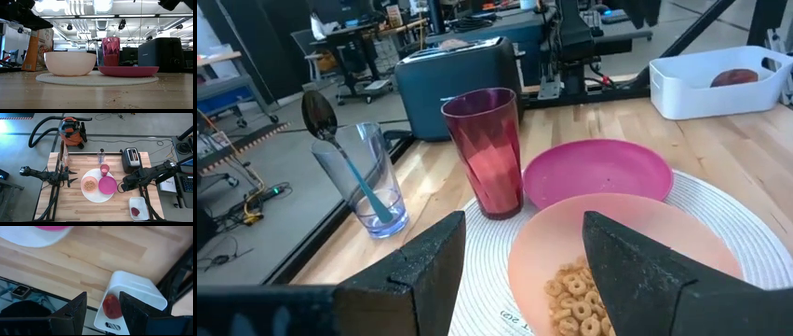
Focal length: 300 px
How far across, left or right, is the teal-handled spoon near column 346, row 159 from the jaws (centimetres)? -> left by 19.3 centimeters
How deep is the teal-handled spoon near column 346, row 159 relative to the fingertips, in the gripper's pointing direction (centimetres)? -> ~24.6 centimeters
